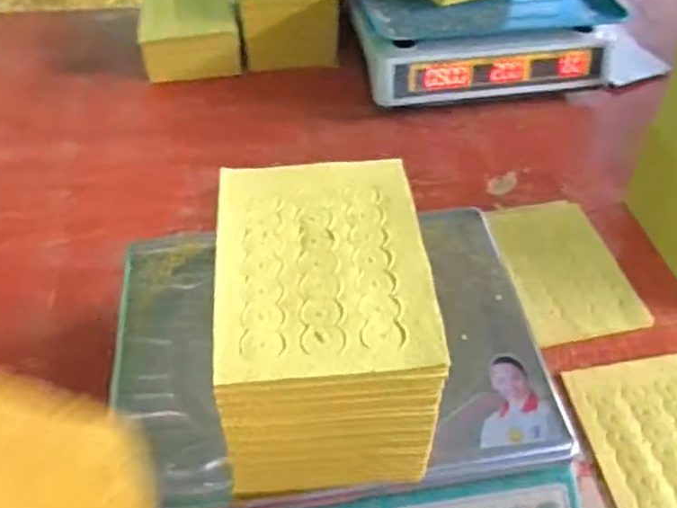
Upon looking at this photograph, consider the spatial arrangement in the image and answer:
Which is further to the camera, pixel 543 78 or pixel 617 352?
pixel 543 78

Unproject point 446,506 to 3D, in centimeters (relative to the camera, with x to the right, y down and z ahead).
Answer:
(6.9, 16.0, 40.7)

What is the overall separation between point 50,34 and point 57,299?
0.488m

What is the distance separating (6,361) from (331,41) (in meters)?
0.539

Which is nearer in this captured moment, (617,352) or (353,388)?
(353,388)

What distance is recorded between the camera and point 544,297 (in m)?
0.601

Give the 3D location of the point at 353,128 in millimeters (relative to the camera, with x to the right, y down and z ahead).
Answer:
(19, -152, 774)

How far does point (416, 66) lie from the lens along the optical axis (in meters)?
0.754

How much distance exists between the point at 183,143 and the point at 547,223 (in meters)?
0.423

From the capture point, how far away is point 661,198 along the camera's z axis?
2.087ft

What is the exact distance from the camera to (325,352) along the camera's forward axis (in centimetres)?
32.9

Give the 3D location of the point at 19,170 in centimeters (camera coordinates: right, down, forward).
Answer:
(-35.6, -9.4, 73.4)

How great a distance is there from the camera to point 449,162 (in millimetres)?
729

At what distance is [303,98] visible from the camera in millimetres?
817

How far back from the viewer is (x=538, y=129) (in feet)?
2.605

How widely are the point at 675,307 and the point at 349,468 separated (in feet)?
1.288

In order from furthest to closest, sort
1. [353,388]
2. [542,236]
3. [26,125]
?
[26,125], [542,236], [353,388]

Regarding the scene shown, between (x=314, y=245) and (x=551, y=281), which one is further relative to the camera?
(x=551, y=281)

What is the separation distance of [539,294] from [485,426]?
0.222 m

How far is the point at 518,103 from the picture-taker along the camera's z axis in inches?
32.58

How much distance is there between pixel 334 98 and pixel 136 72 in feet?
0.874

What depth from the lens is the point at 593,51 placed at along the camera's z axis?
2.577 feet

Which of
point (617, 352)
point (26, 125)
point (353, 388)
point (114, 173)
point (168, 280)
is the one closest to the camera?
point (353, 388)
